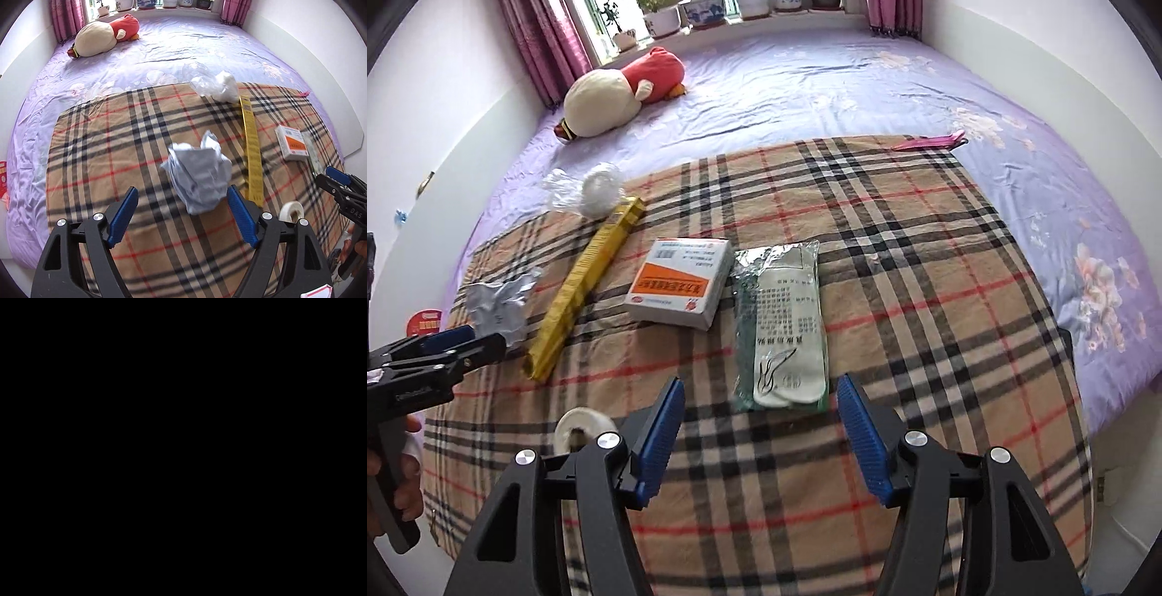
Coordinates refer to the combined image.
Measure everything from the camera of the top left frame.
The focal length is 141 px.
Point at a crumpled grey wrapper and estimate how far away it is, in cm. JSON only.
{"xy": [198, 171], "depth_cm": 9.7}
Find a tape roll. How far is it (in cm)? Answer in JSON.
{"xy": [292, 210], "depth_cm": 12.0}
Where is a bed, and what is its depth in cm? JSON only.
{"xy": [160, 52], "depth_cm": 67.9}
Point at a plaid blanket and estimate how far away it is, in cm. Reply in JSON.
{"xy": [114, 142], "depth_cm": 15.1}
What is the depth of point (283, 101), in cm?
22.4
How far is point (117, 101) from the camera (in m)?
0.179
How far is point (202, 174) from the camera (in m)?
0.098
